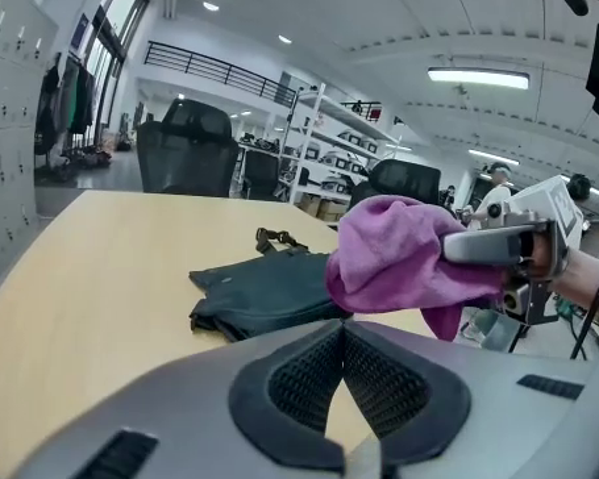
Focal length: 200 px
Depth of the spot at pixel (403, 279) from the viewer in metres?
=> 0.149
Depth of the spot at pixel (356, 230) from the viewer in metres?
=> 0.162
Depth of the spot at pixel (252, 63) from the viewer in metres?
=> 3.086
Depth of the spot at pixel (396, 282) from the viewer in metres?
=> 0.151
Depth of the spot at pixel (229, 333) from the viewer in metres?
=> 0.268
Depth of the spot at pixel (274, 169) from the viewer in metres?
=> 2.662
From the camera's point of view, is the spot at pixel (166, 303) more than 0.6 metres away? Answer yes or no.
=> no
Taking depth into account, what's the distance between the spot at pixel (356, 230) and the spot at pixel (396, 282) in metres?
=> 0.056
